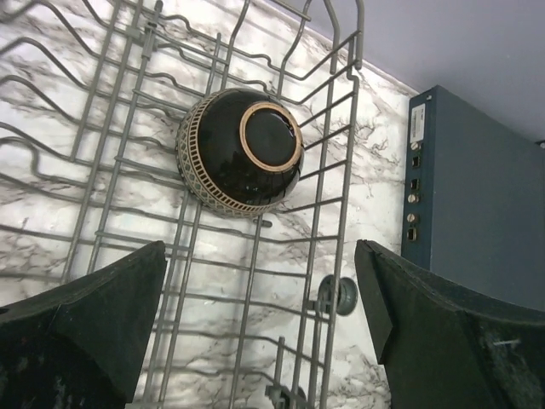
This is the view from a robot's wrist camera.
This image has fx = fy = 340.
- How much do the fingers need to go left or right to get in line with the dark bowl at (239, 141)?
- 1.9 cm to the left
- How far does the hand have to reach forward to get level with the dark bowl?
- 11.0 cm
